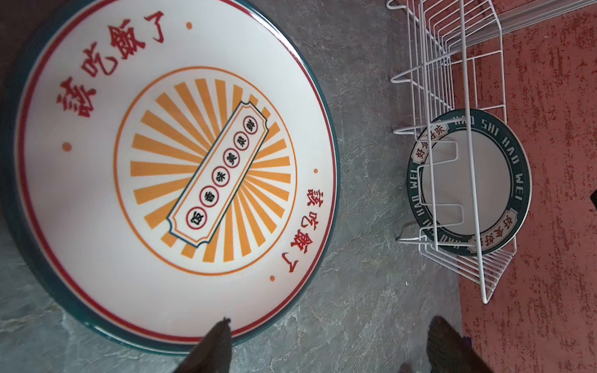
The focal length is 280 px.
Query: Can you tell how far pixel (453, 286) is from the camera? Reply in plain English.
Result: Pixel (453, 286) sits about 579 millimeters away.
Query: Guess how far pixel (83, 196) is from the lens. Reply in plain English.
Result: Somewhere near 145 millimeters.
Query: Is the distance from the camera to pixel (581, 77) greater than the distance to pixel (205, 149)? Reply YES or NO.
Result: YES.
